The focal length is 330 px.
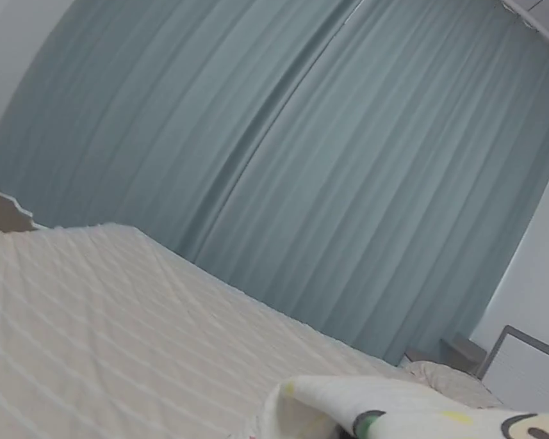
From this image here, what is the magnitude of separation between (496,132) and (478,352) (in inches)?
55.71

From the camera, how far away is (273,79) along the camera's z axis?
1.83m

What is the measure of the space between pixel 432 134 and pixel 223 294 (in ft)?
4.75

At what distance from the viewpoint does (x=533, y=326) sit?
1.30 metres

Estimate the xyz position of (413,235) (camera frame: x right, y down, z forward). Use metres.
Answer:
(0.788, 0.091, 1.794)

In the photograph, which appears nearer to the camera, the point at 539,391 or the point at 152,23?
the point at 539,391

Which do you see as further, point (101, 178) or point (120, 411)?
point (101, 178)

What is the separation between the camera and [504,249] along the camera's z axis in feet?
5.77

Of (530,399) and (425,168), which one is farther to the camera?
(425,168)

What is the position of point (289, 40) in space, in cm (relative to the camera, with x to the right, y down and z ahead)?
(3.5, -102.9, 182.4)

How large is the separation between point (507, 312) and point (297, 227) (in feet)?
4.36

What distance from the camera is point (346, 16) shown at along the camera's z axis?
71.06 inches

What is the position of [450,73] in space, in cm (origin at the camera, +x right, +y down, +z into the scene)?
(104.4, -94.1, 177.4)

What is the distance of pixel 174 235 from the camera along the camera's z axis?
1.86 m

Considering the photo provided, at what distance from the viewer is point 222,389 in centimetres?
74.0

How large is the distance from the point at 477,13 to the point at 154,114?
216.7 cm

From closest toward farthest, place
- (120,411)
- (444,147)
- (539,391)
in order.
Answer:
(120,411), (539,391), (444,147)

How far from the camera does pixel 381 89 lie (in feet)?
5.91

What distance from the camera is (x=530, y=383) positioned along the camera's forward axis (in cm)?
111.2

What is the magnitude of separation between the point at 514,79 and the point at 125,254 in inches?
95.89

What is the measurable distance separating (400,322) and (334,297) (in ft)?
1.43

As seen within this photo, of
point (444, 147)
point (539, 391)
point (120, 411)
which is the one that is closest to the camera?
point (120, 411)

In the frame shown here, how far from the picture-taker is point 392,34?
1.79 meters
